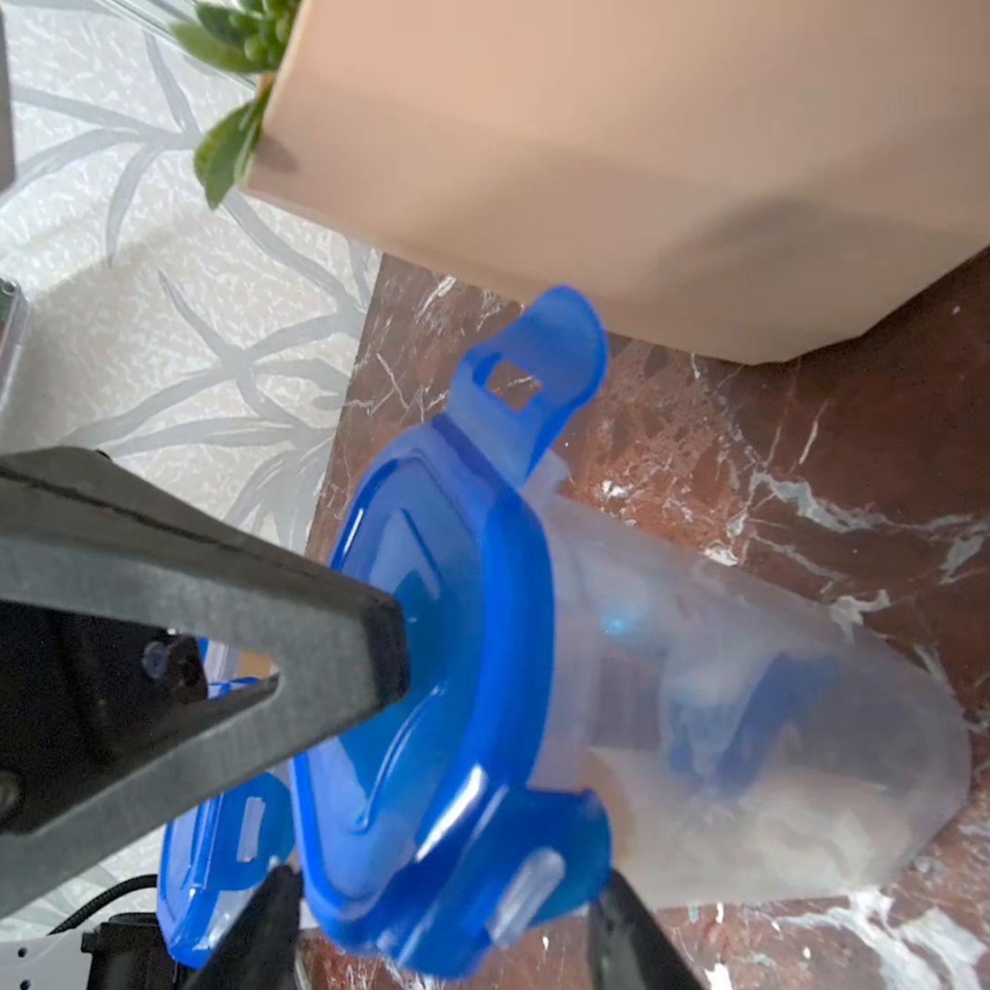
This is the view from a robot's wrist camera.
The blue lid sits 3.7 inches from the camera.
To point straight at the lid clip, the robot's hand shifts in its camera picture up.
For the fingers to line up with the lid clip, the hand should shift 0.4 inches to the right.
